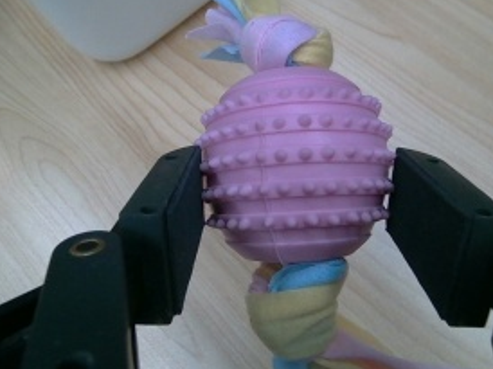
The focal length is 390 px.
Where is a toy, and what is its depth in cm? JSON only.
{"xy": [299, 157], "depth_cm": 8.9}
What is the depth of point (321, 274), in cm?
9.2
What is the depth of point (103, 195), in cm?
23.4
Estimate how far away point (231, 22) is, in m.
0.142
